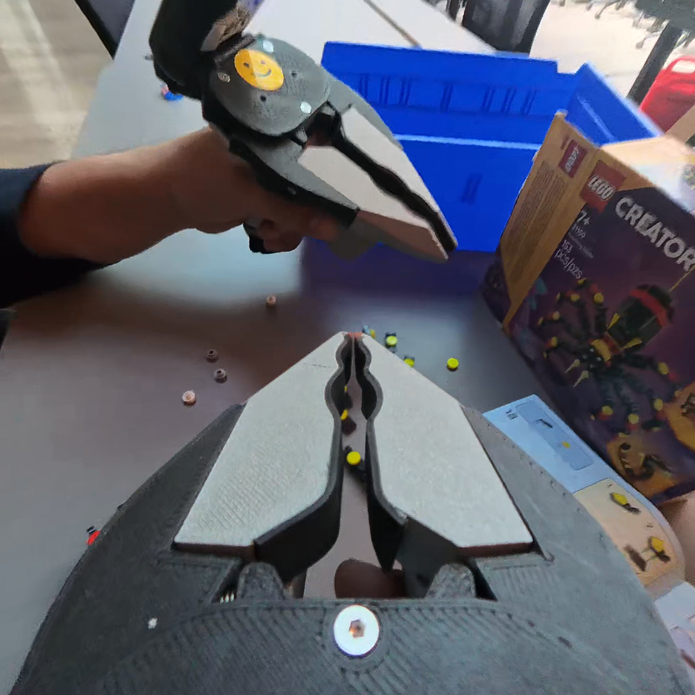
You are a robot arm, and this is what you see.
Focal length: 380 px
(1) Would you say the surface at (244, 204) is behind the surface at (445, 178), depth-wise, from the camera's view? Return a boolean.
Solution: false
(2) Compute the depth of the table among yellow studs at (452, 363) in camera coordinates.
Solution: Maybe 27.7 centimetres.
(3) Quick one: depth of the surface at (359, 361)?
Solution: The camera is 12.5 centimetres from the surface at (359, 361).
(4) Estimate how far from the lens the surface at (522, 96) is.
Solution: About 43.2 centimetres.
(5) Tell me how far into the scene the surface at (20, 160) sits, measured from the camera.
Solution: It's 193.9 centimetres away.
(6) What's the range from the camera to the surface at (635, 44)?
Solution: Somewhere near 339.6 centimetres.
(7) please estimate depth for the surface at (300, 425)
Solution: Maybe 8.9 centimetres.
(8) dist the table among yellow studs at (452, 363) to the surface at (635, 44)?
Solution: approx 473.7 centimetres
